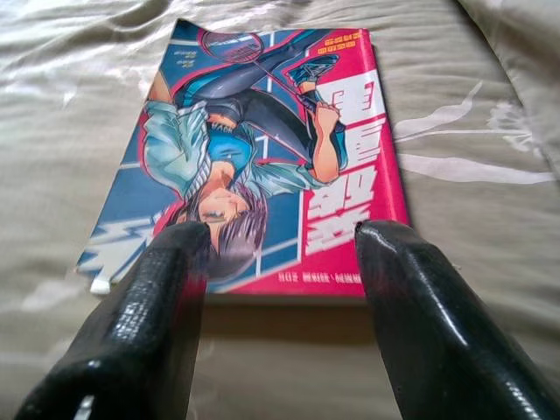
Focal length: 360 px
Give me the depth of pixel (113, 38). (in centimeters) 29 cm
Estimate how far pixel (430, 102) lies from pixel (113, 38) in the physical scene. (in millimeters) 258 mm
